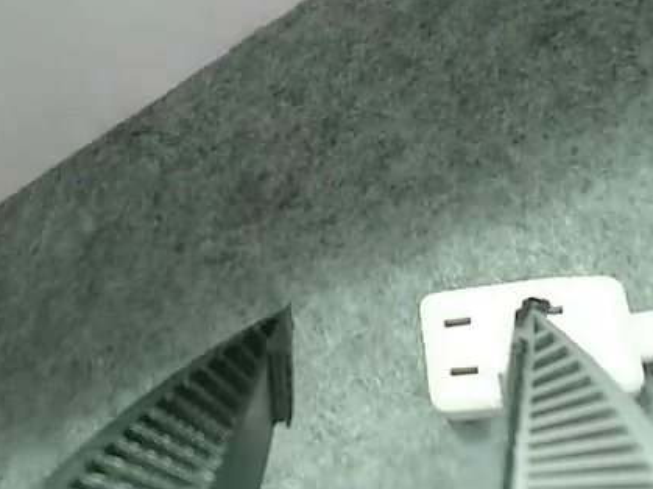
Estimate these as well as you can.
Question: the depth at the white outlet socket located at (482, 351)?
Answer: 171 mm

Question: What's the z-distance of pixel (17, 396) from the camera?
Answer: 247 mm

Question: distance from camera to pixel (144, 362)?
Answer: 232 mm

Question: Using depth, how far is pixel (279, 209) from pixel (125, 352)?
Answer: 71 mm

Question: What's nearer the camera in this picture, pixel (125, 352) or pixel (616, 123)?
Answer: Pixel (616, 123)

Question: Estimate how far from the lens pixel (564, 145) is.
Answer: 201 mm

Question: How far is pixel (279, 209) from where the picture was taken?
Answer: 231 mm

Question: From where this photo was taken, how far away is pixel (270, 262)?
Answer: 226 mm

